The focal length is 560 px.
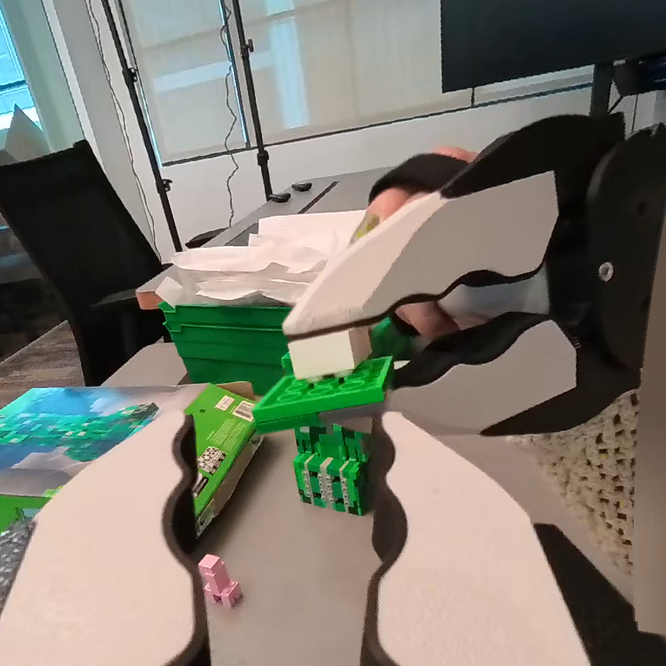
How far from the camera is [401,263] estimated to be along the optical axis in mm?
161

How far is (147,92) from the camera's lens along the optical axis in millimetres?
4480

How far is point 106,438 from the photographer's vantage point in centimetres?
53.5

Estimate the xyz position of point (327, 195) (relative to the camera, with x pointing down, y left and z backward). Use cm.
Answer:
(-36.2, 3.1, -175.2)

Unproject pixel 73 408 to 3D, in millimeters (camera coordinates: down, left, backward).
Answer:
(90, 297, -613)

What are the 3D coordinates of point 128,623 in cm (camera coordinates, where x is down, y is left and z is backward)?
(3.9, 2.7, -6.6)

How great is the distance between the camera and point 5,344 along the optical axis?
3.455 metres

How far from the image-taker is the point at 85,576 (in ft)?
0.239

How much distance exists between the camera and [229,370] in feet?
2.490

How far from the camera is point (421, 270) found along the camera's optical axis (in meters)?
0.164

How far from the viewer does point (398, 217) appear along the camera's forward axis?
16.8cm

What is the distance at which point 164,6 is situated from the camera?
4276 millimetres
